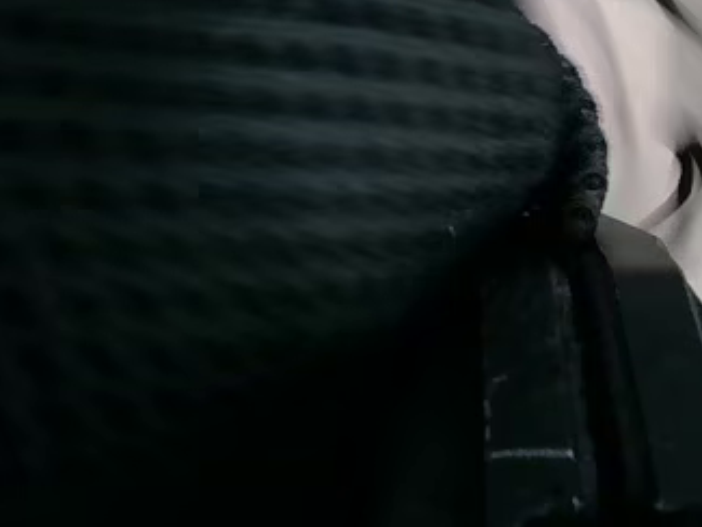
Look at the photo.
Query: In three-dimensional space, how far apart are the point at (683, 327) and the point at (484, 42), in millimetres?
Result: 29 mm
Query: In three-dimensional space, how far apart are the point at (640, 122) and the point at (288, 251), in millimetres?
Result: 123 mm
Query: In three-dimensional space, how far apart are the point at (275, 240) and the point at (376, 277), in millimetres?
Result: 9 mm
Query: What's the camera depth reading for the point at (640, 122), in millimetres?
Result: 166 mm
Query: Report the depth value at the point at (376, 277). (in millimetres)
Result: 67 mm
Query: distance camera the point at (692, 318)
(in millimetres)
Result: 66 mm
Query: Compute the depth of the point at (275, 240) in camera coordinates. (in millimetres)
Result: 63 mm
Query: How far off is the point at (484, 42) from whoever took this picture, in millimetres?
Result: 70 mm
